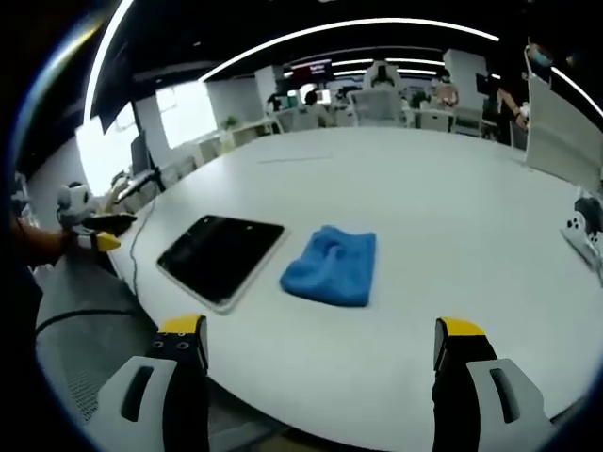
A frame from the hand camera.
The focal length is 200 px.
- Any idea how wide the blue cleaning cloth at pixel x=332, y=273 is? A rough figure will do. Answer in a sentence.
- Side to side, the width of the blue cleaning cloth at pixel x=332, y=273 is about 9 cm.
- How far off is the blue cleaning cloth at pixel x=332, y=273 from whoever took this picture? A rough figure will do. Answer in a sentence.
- Seen from the camera, the blue cleaning cloth at pixel x=332, y=273 lies at a depth of 21 cm.
